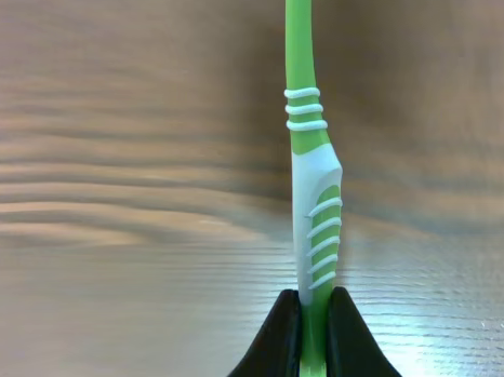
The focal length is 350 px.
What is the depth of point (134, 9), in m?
0.164
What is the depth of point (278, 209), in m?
0.165
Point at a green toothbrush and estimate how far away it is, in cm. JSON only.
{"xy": [317, 170], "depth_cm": 7.8}
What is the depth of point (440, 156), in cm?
15.5
